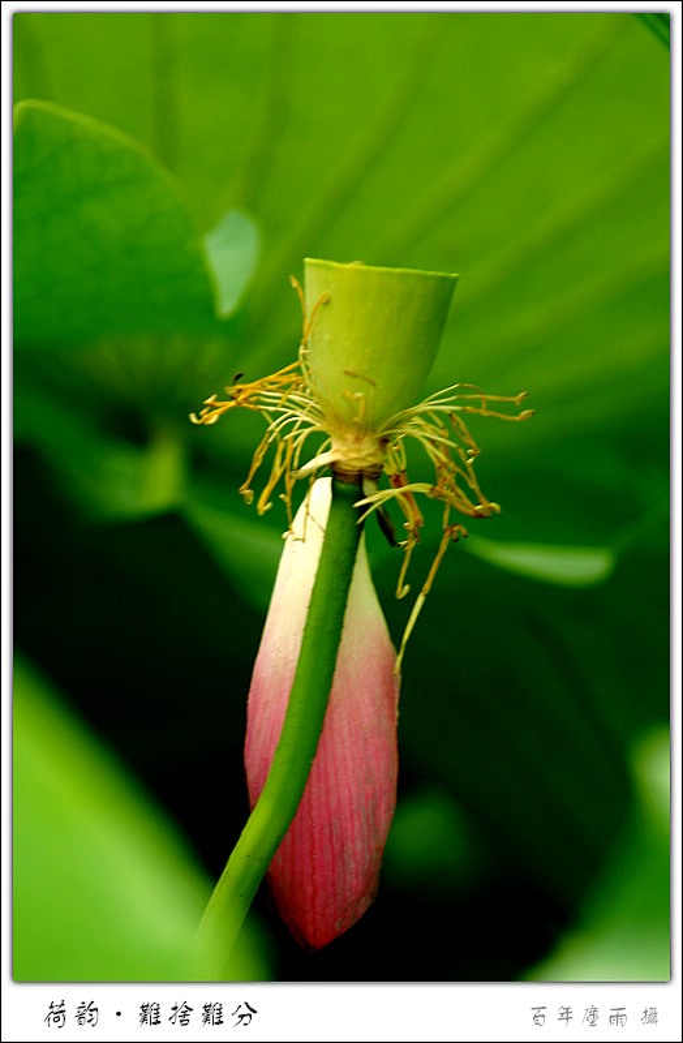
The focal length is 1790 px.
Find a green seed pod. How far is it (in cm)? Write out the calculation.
Position in the image: (372, 337)
Edges: (352, 424), (387, 269)
Apparent size = √((387 - 352)² + (424 - 269)²) = 159 px
Real size ≈ 3.6 cm
Distance from the camera = focal length × real size / apparent size = 1790 × 3.6 / 159 = 40.5 cm
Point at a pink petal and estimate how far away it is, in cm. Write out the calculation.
Position in the image: (347, 745)
Edges: (323, 479), (331, 940)
Apparent size = √((331 - 323)² + (940 - 479)²) = 461 px
Real size ≈ 10.6 cm
Distance from the camera = focal length × real size / apparent size = 1790 × 10.6 / 461 = 41.2 cm
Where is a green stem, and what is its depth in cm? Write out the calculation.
Position in the image: (290, 742)
Edges: (211, 977), (356, 488)
Apparent size = √((356 - 211)² + (977 - 488)²) = 510 px
Real size ≈ 11.1 cm
Distance from the camera = focal length × real size / apparent size = 1790 × 11.1 / 510 = 39.0 cm
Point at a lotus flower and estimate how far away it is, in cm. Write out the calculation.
Position in the image: (353, 446)
Edges: (312, 947), (374, 269)
Apparent size = √((374 - 312)² + (947 - 269)²) = 681 px
Real size ≈ 15.6 cm
Distance from the camera = focal length × real size / apparent size = 1790 × 15.6 / 681 = 41.0 cm
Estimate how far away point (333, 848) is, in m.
0.411
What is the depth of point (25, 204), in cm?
57.8
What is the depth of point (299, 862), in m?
0.414
